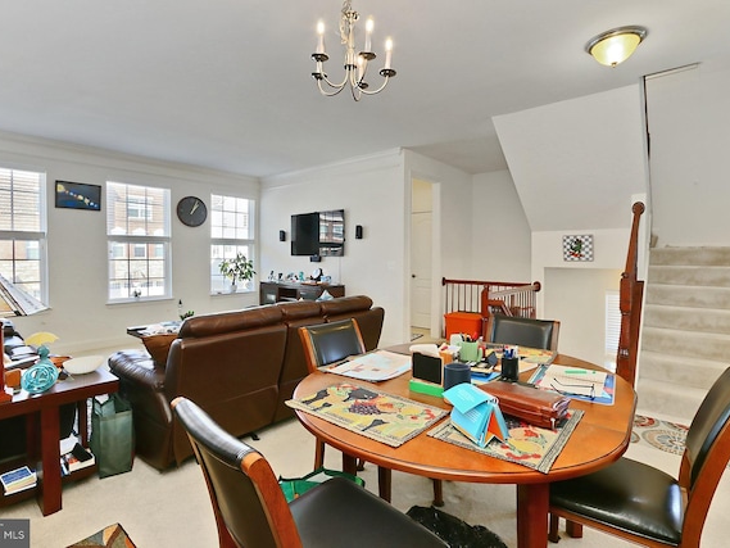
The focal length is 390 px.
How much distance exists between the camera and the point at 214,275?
22.3 feet

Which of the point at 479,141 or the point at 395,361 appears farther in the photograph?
the point at 479,141

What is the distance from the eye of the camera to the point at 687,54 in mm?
2886

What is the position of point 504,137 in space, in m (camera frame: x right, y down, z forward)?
(1.48, -1.45, 4.23)

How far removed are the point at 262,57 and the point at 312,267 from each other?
158 inches

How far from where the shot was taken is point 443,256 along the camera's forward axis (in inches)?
243

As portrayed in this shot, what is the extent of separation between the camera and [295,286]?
20.4ft

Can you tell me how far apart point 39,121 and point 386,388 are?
498 cm

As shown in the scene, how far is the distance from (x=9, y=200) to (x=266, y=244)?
12.0 feet

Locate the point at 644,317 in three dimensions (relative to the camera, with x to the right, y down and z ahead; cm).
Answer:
(261, 41, 377)

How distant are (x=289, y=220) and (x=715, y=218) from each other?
19.1 ft

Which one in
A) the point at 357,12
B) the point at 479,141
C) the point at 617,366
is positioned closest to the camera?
the point at 357,12

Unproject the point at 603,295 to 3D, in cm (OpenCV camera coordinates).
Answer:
(312, 29, 525)

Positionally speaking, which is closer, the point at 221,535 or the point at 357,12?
the point at 221,535

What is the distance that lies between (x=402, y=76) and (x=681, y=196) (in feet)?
12.4

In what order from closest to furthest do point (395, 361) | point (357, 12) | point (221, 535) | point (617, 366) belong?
point (221, 535), point (395, 361), point (357, 12), point (617, 366)

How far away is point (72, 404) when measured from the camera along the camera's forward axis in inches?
95.3

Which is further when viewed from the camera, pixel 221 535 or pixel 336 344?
pixel 336 344

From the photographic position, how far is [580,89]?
137 inches

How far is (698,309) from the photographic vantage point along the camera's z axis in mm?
3602

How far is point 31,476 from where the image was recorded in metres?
1.97

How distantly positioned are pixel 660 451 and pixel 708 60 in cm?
284

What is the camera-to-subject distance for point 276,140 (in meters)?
4.90
